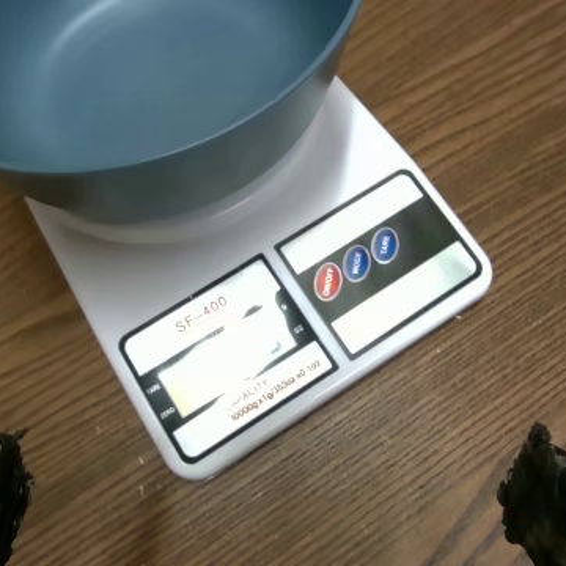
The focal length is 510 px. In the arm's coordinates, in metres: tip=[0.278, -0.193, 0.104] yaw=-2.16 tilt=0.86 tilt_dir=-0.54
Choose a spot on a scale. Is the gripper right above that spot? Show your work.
Scale: at (252, 299)
Where the gripper would land: (289, 484)
Gap right in the image ≈ -0.015 m
Gap up in the image ≈ 0.068 m
Image right, in the arm's axes = (cos(yaw), sin(yaw)) = (cos(-2.16), sin(-2.16)) = (-0.556, -0.831)
Image up, in the arm's axes = (-sin(yaw), cos(yaw)) = (0.831, -0.556)
Move = gap right * image right + gap up * image up = -0.015 * (-0.556, -0.831) + 0.068 * (0.831, -0.556) = (0.065, -0.025) m
New position = tip + move = (0.278, -0.193) + (0.065, -0.025) = (0.343, -0.218) m
Distance to move = sqrt(0.065^2 + (-0.025)^2) = 0.070 m
Lined up (within 0.02 m)? 0.070 >= 0.02, so no
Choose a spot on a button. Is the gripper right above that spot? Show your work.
Button: at (329, 274)
Where the gripper would land: (289, 484)
Gap right in the image ≈ 0.016 m
Gap up in the image ≈ 0.078 m
Image right, in the arm's axes = (cos(yaw), sin(yaw)) = (cos(-2.16), sin(-2.16)) = (-0.556, -0.831)
Image up, in the arm's axes = (-sin(yaw), cos(yaw)) = (0.831, -0.556)
Move = gap right * image right + gap up * image up = 0.016 * (-0.556, -0.831) + 0.078 * (0.831, -0.556) = (0.056, -0.057) m
New position = tip + move = (0.278, -0.193) + (0.056, -0.057) = (0.334, -0.250) m
Distance to move = sqrt(0.056^2 + (-0.057)^2) = 0.080 m
Lined up (within 0.02 m)? 0.080 >= 0.02, so no
